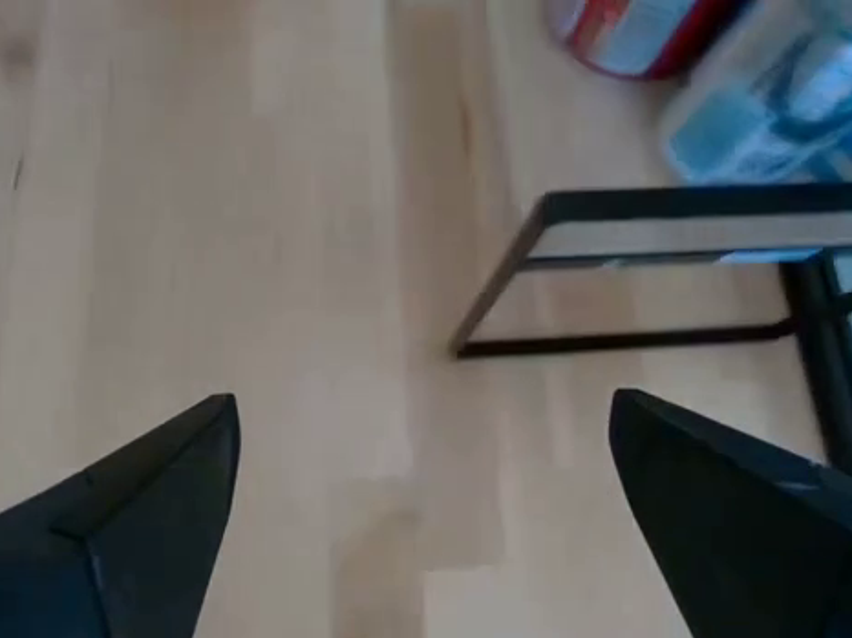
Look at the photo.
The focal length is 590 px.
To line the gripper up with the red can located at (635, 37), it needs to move 8.3 centimeters to the right.
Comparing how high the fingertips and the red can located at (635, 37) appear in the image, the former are lower.
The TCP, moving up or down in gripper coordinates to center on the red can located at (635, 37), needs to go 7.9 centimeters up.
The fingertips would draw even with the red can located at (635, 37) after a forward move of 13.2 centimeters.
